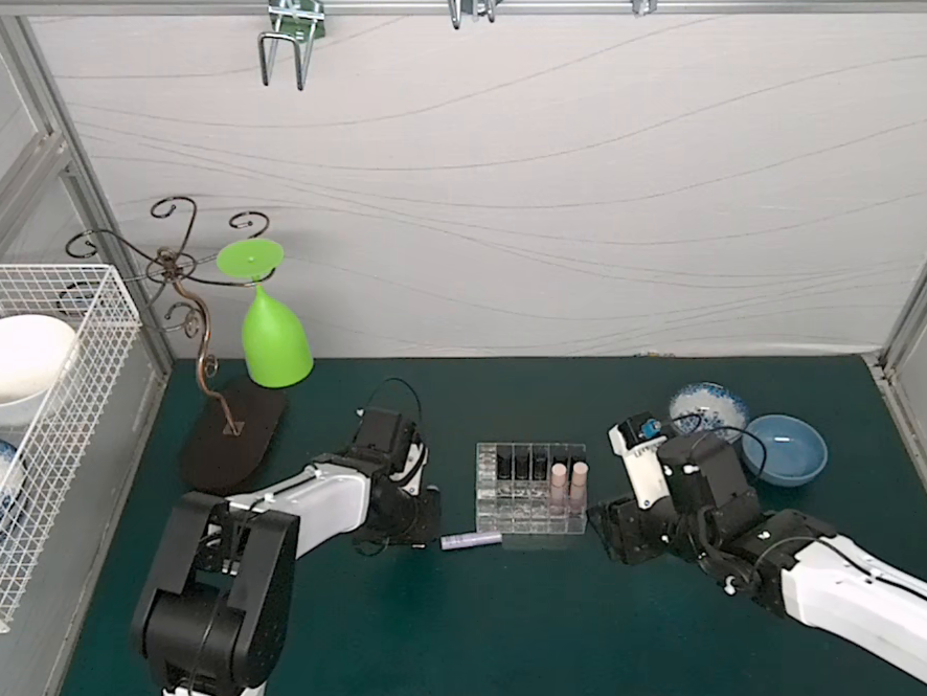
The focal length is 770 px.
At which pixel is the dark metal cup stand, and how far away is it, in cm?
(232, 439), 111.4 cm
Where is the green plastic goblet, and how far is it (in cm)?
(277, 352), 93.8 cm
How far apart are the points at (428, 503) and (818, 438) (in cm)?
57.0
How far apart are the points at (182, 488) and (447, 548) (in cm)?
39.4
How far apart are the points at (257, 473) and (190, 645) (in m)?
0.574
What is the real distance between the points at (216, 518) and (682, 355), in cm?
88.6
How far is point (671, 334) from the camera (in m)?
1.238
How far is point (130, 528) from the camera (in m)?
1.043
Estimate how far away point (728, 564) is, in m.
0.643
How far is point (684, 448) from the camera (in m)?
0.686
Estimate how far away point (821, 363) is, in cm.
125.6
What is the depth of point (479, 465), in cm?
103.8
